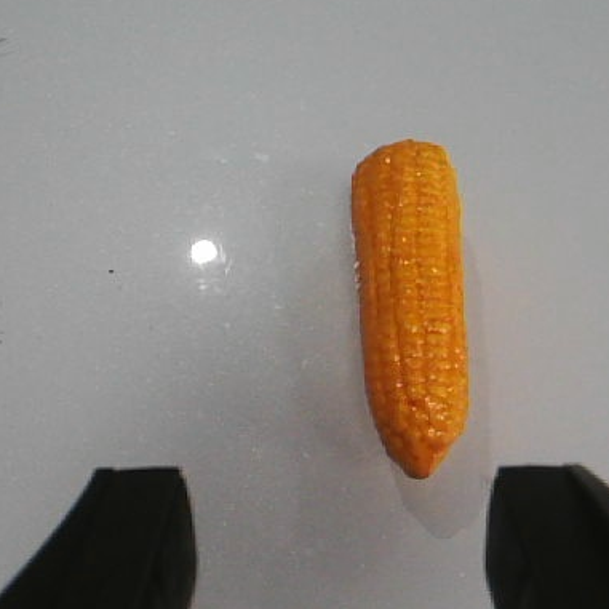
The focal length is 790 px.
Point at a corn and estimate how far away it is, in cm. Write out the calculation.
Pixel: (406, 205)
Edges: (402, 143), (418, 476)
Size in the image = √((418 − 402)² + (476 − 143)²) = 333 px
Physical size ≈ 13.1 cm
Distance = focal length × physical size ÷ size in the image = 790 × 13.1 ÷ 333 = 31.1 cm
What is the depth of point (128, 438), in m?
0.32
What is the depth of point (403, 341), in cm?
28.5
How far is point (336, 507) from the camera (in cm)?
30.0
